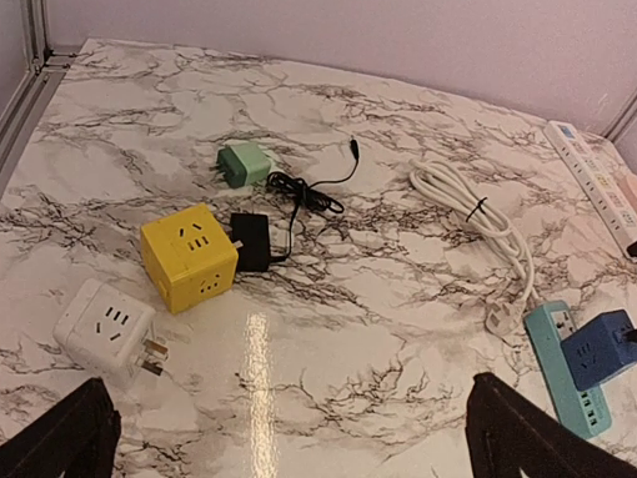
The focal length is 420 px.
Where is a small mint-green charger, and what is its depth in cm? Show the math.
Position in the image: (245, 164)
Endpoints: (221, 170), (264, 156)
Size in the image = sqrt((264 - 221)^2 + (170 - 156)^2) = 45 px
Physical size: about 4.9 cm
Depth = focal length * physical size / size in the image = 420 * 4.9 / 45 = 45.7 cm
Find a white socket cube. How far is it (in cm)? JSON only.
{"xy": [106, 326], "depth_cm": 25.8}
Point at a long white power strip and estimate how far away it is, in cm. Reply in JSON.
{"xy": [597, 166], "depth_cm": 62.5}
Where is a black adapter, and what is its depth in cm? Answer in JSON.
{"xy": [252, 242], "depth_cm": 37.4}
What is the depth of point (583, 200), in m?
0.595
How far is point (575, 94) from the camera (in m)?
0.726
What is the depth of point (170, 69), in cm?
56.0
